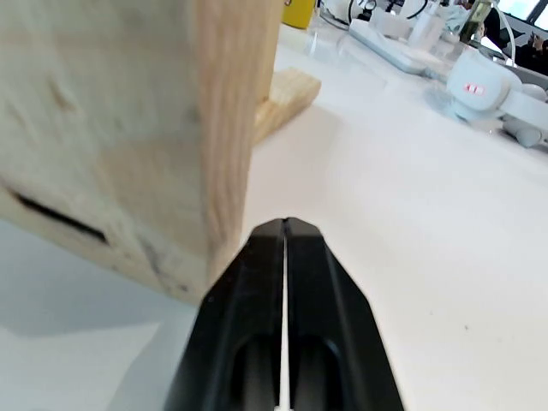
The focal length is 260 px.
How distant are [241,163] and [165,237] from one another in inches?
1.36

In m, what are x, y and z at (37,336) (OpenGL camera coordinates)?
(-0.082, -0.040, -0.087)

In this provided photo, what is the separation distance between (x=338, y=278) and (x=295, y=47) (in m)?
0.443

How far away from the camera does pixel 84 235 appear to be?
99 millimetres

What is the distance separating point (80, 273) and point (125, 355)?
0.040 metres

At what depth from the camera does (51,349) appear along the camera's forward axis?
0.282 ft

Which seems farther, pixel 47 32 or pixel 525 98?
pixel 525 98

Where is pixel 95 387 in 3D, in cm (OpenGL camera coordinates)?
(-5.8, -5.4, -8.2)

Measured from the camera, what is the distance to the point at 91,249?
104 millimetres

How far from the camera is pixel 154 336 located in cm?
9.7

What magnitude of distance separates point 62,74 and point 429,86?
0.546 meters

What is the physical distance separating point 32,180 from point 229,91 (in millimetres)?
76

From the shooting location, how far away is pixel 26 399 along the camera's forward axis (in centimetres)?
7.5

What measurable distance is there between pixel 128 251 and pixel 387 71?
51.2 cm

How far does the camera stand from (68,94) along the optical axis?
0.217 ft

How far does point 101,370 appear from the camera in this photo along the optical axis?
0.280ft

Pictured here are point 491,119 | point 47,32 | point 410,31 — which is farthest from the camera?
point 410,31

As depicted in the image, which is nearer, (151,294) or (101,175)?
(101,175)

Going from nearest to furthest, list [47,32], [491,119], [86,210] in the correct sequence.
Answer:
[47,32] → [86,210] → [491,119]

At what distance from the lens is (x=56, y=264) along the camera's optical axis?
0.106 meters

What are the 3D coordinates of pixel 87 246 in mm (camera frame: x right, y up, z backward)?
(-76, -11, -103)

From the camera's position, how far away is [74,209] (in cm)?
9.0

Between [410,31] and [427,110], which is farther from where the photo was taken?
[410,31]
